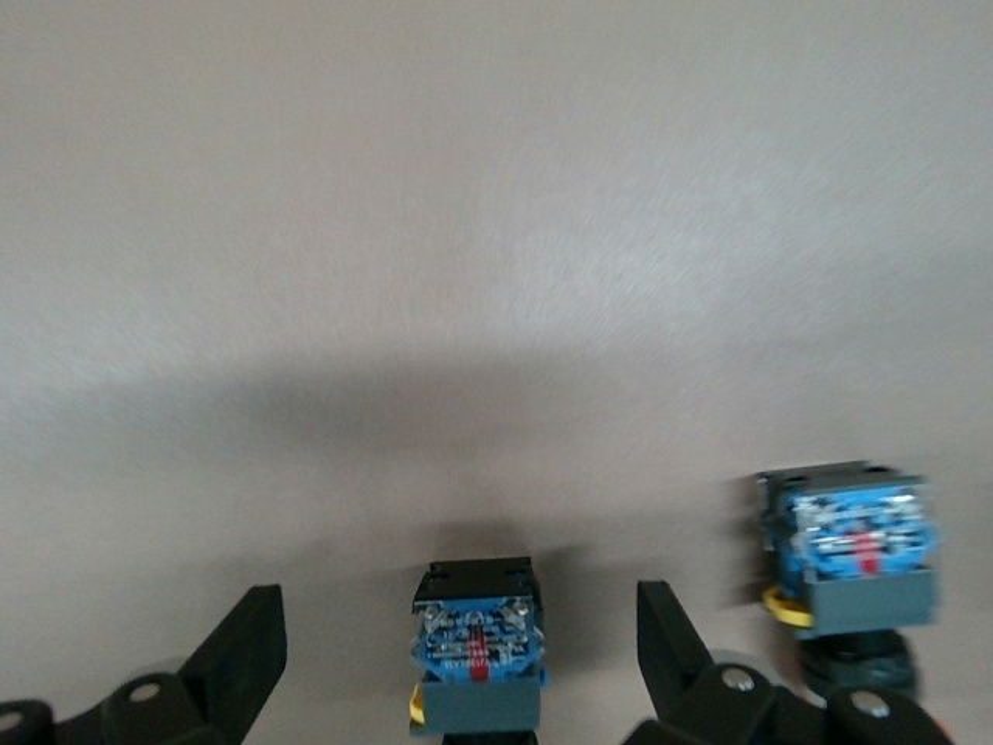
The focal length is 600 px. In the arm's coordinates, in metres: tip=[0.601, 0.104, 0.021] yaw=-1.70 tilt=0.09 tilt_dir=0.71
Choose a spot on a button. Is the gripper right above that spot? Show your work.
Button: pixel (478, 652)
Where the gripper would land: (460, 593)
Error right in the picture ≈ 0.005 m
Error up in the picture ≈ -0.013 m
Picture right, in the arm's axes = (cos(yaw), sin(yaw)) = (cos(-1.70), sin(-1.70)) = (-0.129, -0.992)
Picture up, in the arm's axes = (-sin(yaw), cos(yaw)) = (0.992, -0.129)
Move = error right × picture right + error up × picture up = 0.005 × (-0.129, -0.992) + (-0.013) × (0.992, -0.129) = (-0.014, -0.003) m
Target = tip + move = (0.601, 0.104) + (-0.014, -0.003) = (0.587, 0.101) m
Length of the move = √((-0.014)² + (-0.003)²) = 0.014 m
Lined up (within 0.02 m)? 0.014 < 0.02, so yes
